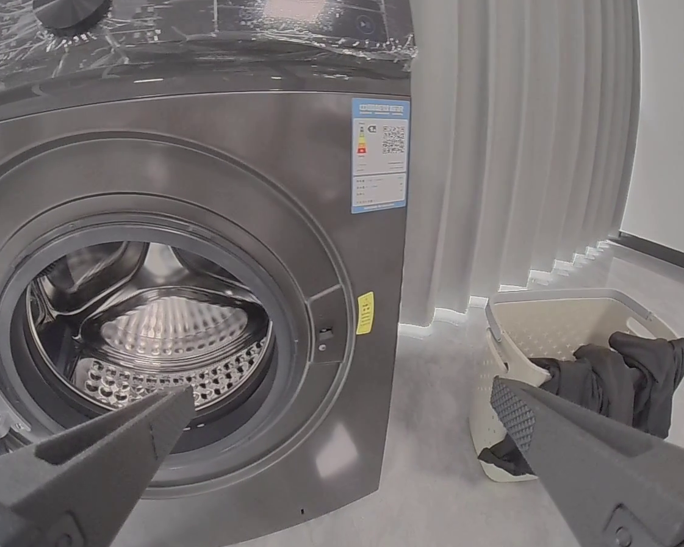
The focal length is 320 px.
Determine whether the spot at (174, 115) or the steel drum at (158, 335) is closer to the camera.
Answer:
the spot at (174, 115)
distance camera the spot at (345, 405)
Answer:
419 mm
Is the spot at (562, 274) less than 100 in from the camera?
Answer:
yes
